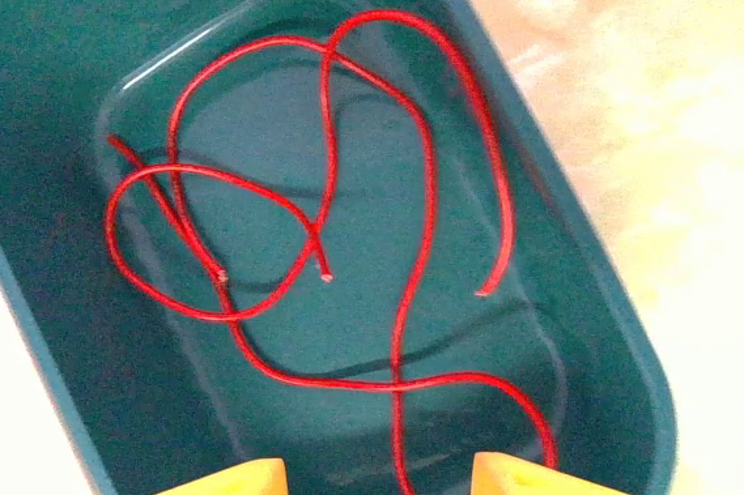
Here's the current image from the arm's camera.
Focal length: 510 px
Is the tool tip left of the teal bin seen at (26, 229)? no
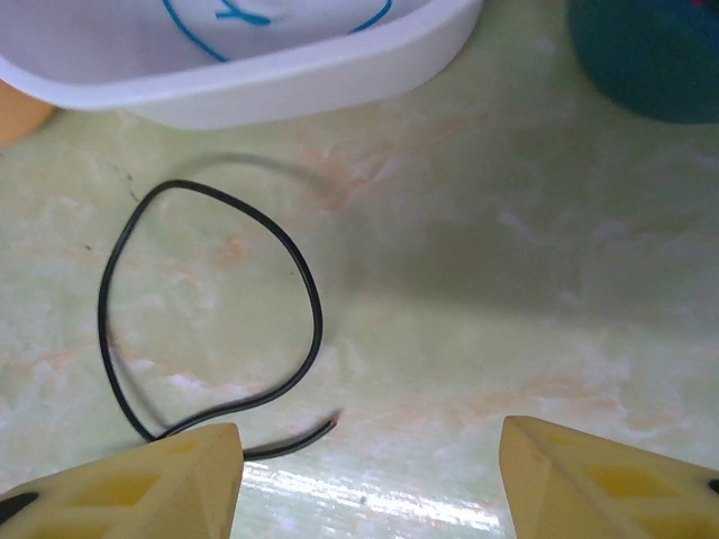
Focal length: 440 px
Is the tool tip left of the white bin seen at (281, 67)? no
